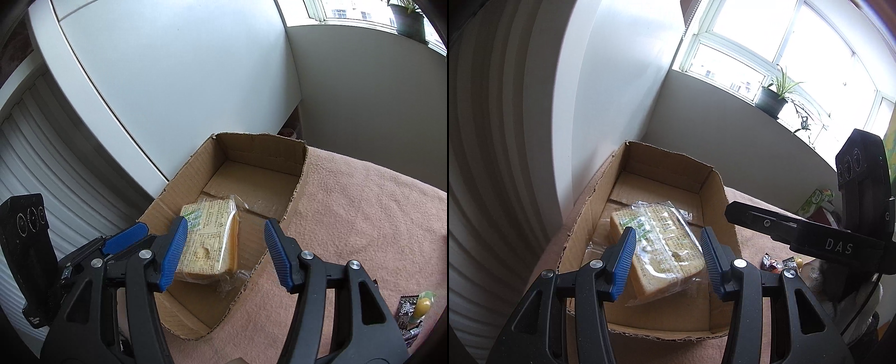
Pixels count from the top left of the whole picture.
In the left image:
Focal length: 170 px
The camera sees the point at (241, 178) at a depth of 281 mm.
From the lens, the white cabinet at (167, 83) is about 241 mm away.
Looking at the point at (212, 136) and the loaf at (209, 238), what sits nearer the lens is the loaf at (209, 238).
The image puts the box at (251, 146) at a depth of 266 mm.
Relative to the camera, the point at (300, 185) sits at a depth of 173 mm.
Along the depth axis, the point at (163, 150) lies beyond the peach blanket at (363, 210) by 108 mm.
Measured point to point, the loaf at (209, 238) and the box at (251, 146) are 155 mm apart.
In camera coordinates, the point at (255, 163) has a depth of 286 mm.
